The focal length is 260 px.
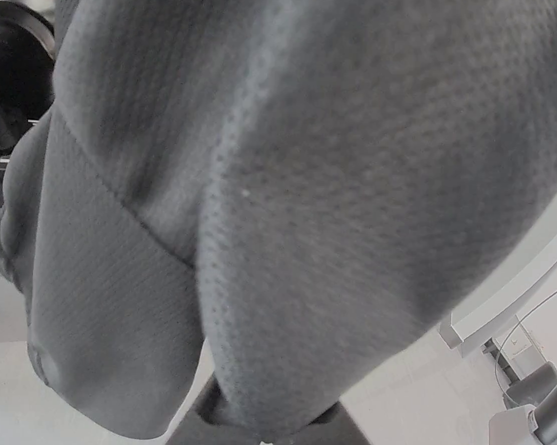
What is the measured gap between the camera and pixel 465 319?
1.401m

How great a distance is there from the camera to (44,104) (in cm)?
32.5

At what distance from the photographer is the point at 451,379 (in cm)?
124.2

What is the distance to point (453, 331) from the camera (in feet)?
4.747

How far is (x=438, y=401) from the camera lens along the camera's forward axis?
1061mm

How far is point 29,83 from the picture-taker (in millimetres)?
274

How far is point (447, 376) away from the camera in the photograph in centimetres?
124.4
